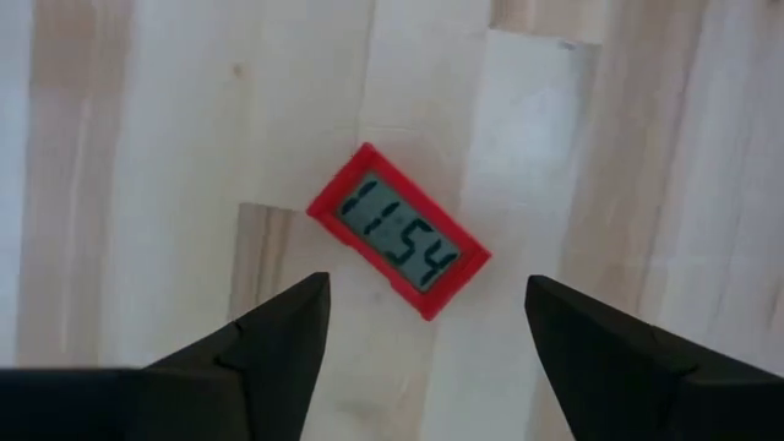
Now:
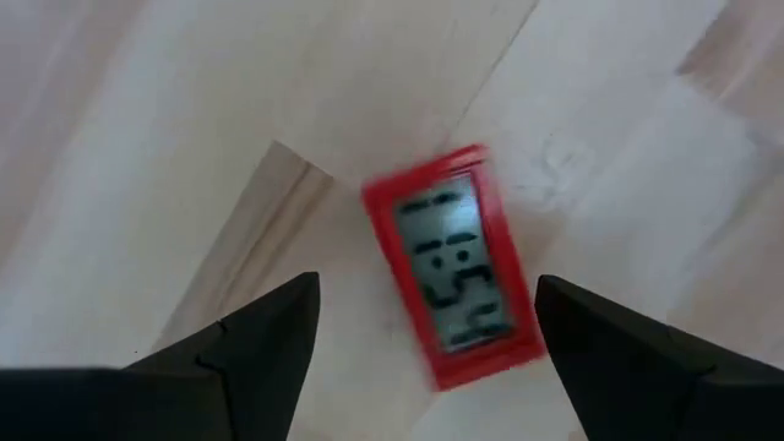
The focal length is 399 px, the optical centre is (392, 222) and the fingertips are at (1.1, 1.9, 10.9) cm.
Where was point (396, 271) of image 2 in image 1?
[361, 252]
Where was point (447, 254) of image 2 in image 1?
[388, 224]
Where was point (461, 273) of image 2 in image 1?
[404, 232]
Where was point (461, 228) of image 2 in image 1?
[387, 202]
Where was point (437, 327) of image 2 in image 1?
[408, 277]
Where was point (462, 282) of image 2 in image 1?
[408, 237]
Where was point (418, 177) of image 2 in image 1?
[339, 183]
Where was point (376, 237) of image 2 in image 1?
[334, 235]
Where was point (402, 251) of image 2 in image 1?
[357, 237]
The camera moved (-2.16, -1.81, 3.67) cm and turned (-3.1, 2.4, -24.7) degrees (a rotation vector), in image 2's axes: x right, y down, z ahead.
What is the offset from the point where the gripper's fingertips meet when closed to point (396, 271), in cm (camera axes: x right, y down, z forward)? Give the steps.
In image 1: (361, 252)
Lens distortion: small
Without the rotation = (361, 252) rotated by (3.1, -2.4, 24.7) degrees = (340, 212)
Shift in y = 212 − 271 = -59 px
Pixels from centre = 212 − 222 = -10 px
Depth = (focal length × move down − pixels from centre × move ahead) ÷ shift = (399 × (-1.81) − (-10) × 3.67) ÷ (-59) = (-722.19 − (-36.7)) ÷ (-59) = -685.49 ÷ (-59) = 11.6 cm
Right of the camera = (x − centre x) × depth ÷ focal length = (396 − 392) × 11.6 ÷ 399 = 0.1 cm
Down from the camera = (y − centre y) × depth ÷ focal length = (271 − 222) × 11.6 ÷ 399 = 1.4 cm
Offset = (right, down, depth) − fingertips = (0.1, 1.4, 11.6) − (1.1, 1.9, 10.9) = (-1.0, -0.5, 0.7) cm
Between the fingers? maybe
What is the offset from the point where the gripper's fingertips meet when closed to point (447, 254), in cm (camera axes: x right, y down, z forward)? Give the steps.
In image 1: (388, 224)
Lens distortion: small
Without the rotation = (388, 224) rotated by (3.1, -2.4, 24.7) degrees = (376, 198)
Shift in x = 376 − 447 = -71 px
Pixels from centre = 376 − 392 = -16 px
Depth = (focal length × move right − pixels from centre × move ahead) ÷ shift = (399 × (-2.16) − (-16) × 3.67) ÷ (-71) = (-861.84 − (-58.72)) ÷ (-71) = -803.12 ÷ (-71) = 11.3 cm
Right of the camera = (x − centre x) × depth ÷ focal length = (447 − 392) × 11.3 ÷ 399 = 1.6 cm
Down from the camera = (y − centre y) × depth ÷ focal length = (254 − 222) × 11.3 ÷ 399 = 0.9 cm
Offset = (right, down, depth) − fingertips = (1.6, 0.9, 11.3) − (1.1, 1.9, 10.9) = (0.5, -1.0, 0.4) cm
Between the fingers? maybe
